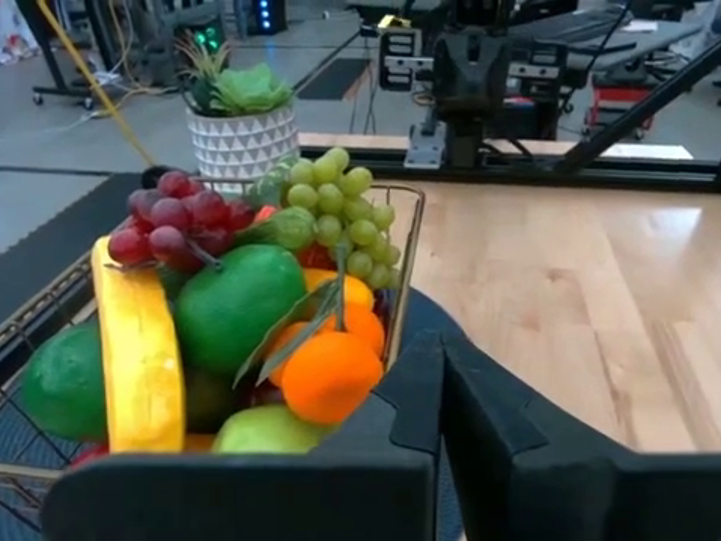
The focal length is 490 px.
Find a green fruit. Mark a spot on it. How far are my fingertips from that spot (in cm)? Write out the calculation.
Where the fingertips would meet: pixel (439, 361), depth ≈ 11.0 cm
Green fruit: pixel (234, 300), depth ≈ 25.3 cm
Ahead = object depth - fingertip depth = 25.3 - 11.0 = 14.3 cm
Right of the fingertips ≈ -9.3 cm
Down from the fingertips ≈ -0.6 cm
Distance = sqrt(ahead^2 + right^2 + down^2) = sqrt(14.3^2 + (-9.3)^2 + (-0.6)^2) = 17.1 cm
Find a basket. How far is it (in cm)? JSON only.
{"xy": [14, 475], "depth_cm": 18.8}
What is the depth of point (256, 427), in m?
0.225
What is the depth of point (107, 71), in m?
4.161
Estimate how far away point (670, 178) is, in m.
0.655
